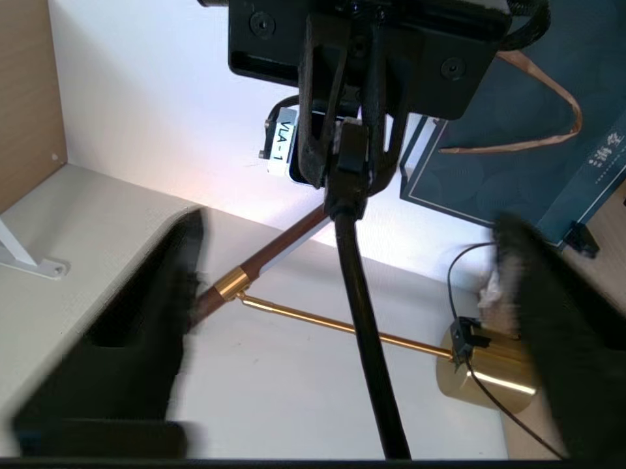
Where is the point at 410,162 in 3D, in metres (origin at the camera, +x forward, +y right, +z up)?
(0.591, 0.135, 0.100)

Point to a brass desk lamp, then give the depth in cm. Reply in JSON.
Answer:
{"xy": [488, 371], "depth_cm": 56.8}

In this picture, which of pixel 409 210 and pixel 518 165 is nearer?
pixel 518 165

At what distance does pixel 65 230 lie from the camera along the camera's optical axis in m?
0.681

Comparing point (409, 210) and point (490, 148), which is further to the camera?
point (409, 210)

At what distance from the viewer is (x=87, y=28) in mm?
639

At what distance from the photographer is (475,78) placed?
0.174 meters

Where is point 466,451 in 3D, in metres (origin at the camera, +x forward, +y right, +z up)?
(0.579, 0.212, -0.301)

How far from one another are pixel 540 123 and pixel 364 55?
43.9 centimetres

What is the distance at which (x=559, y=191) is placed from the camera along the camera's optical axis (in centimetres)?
56.9

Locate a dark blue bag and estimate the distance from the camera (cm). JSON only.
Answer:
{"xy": [547, 98], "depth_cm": 50.1}

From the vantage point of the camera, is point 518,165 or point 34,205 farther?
point 34,205

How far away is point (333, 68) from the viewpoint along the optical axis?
6.04 inches

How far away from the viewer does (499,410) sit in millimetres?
629

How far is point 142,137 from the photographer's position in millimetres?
735

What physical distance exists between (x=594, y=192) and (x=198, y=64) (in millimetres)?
592

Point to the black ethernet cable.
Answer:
[364,326]

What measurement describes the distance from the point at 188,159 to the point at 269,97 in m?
0.193

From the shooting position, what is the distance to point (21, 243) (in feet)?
1.950

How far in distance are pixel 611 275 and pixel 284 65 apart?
0.518 metres
